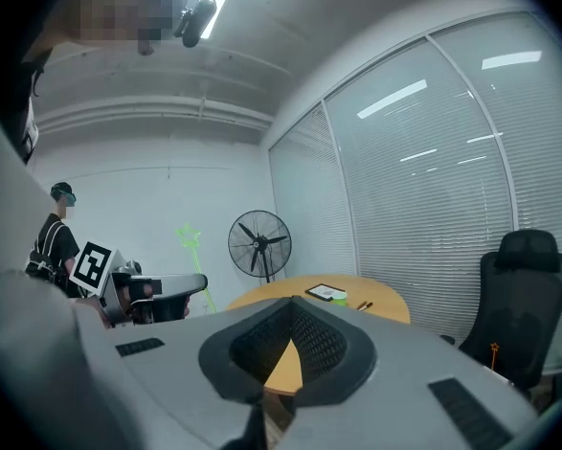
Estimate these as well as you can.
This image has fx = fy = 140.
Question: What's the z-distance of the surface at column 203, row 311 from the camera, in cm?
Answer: about 157.0 centimetres

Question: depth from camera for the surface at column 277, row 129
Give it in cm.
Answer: about 180.1 centimetres

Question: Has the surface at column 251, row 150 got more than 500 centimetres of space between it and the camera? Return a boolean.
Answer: false

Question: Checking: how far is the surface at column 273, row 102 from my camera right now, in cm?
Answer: about 180.8 centimetres

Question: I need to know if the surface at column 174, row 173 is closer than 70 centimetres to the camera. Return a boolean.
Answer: false

